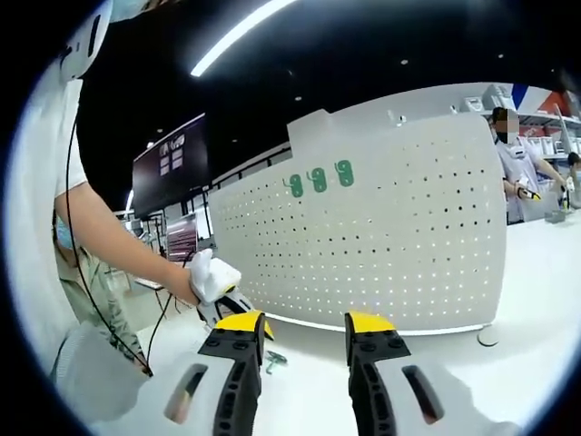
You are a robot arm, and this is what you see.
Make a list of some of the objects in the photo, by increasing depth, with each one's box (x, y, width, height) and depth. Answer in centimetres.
white glove: [189, 249, 52, 56], 25.9 cm
white pegboard: [209, 114, 297, 217], 27.0 cm
green plastic hook: [266, 351, 22, 23], 29.9 cm
green plastic hook: [335, 160, 19, 27], 31.1 cm
green plastic hook: [307, 167, 20, 26], 34.1 cm
green plastic hook: [283, 174, 21, 24], 36.9 cm
black monitor: [133, 114, 78, 104], 70.2 cm

